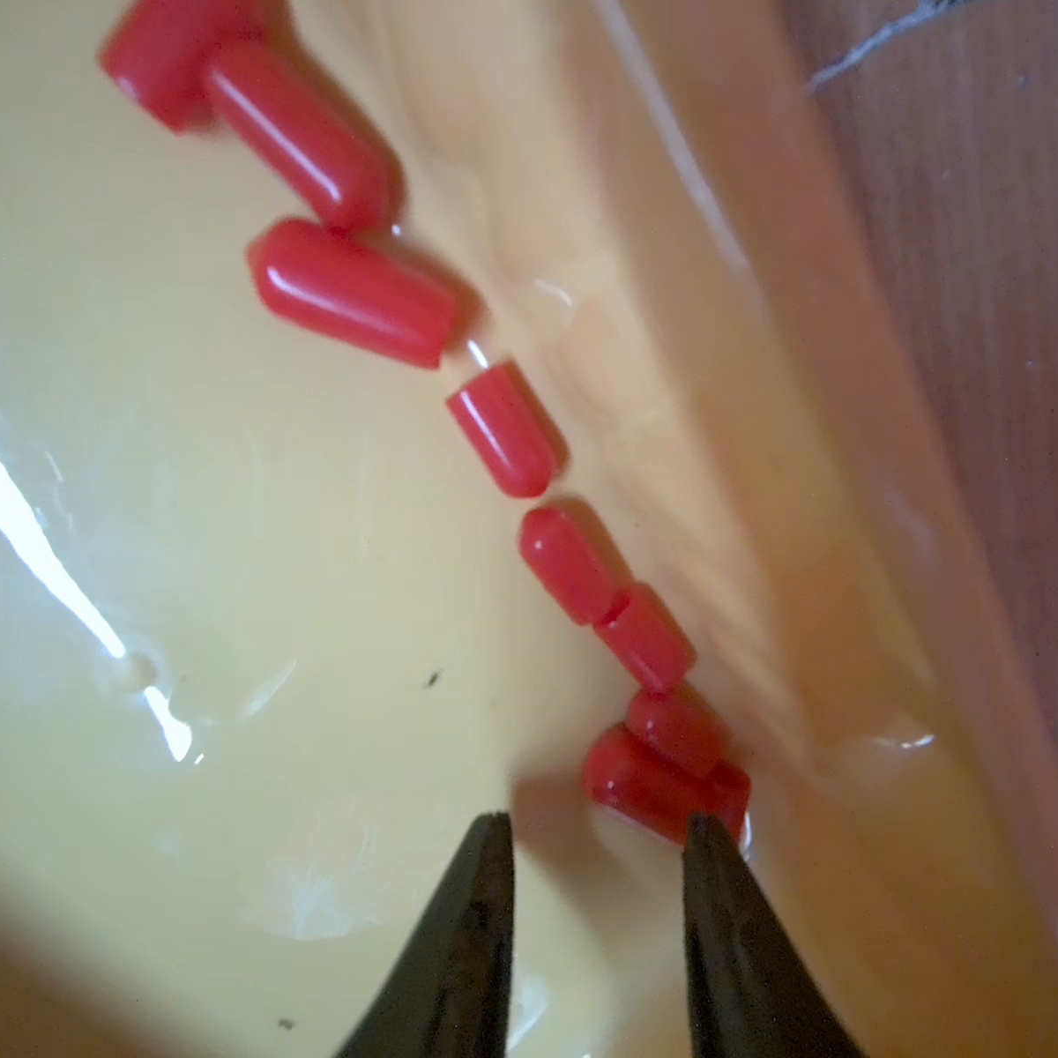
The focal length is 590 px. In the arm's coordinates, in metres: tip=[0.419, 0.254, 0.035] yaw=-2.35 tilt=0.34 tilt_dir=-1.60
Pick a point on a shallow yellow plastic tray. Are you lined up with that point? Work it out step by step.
Shallow yellow plastic tray: pixel (59, 548)
Going straight down, the gripper lands at: (604, 816)
Gap right in the image ≈ -0.075 m
Gap up in the image ≈ 0.048 m
Image right, in the arm's axes = (cos(yaw), sin(yaw)) = (cos(-2.35), sin(-2.35)) = (-0.703, -0.711)
Image up, in the arm's axes = (-sin(yaw), cos(yaw)) = (0.711, -0.703)
Move = gap right × image right + gap up × image up = -0.075 × (-0.703, -0.711) + 0.048 × (0.711, -0.703) = (0.087, 0.020) m
Goal = tip + move = (0.419, 0.254) + (0.087, 0.020) = (0.506, 0.274) m
Distance to move = √(0.087² + 0.020²) = 0.089 m
Lined up (within 0.02 m)? 0.089 ≥ 0.02, so no
